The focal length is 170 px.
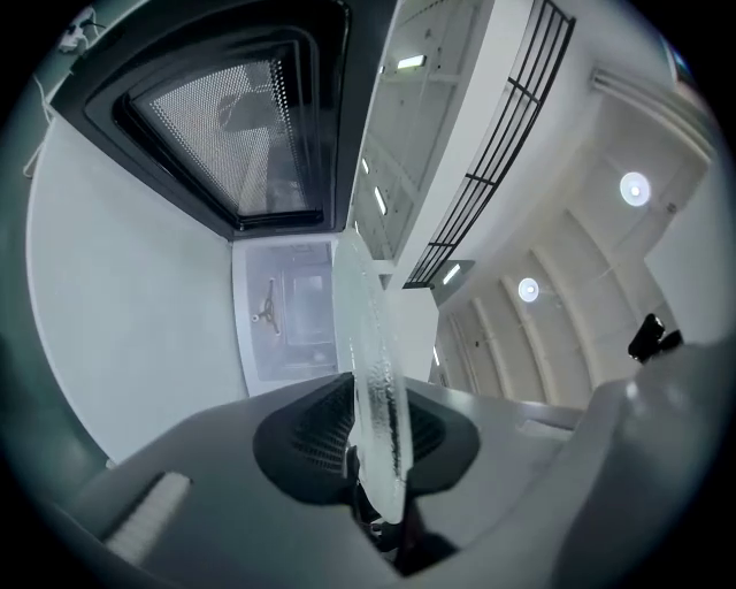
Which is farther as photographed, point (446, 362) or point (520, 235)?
point (446, 362)

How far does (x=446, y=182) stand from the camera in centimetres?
208.7

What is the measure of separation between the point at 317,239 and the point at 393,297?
382.1 centimetres

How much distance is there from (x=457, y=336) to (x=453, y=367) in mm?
1043

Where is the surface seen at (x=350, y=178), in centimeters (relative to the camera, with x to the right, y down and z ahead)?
(-1.6, -12.4, 16.9)

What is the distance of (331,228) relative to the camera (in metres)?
0.301

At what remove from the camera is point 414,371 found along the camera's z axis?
330.7 centimetres

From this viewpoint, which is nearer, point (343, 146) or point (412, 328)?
point (343, 146)

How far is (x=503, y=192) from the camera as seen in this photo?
92.08 inches

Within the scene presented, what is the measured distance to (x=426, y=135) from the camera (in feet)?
6.945

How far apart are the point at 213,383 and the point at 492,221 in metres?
4.246

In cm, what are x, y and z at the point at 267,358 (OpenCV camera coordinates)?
(-20.2, 13.6, 32.1)

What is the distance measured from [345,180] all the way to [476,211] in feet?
11.743

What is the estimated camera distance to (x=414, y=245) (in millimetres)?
3144

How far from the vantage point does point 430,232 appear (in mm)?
2898

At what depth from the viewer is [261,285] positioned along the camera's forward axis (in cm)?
32.2

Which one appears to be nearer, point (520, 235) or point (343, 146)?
point (343, 146)
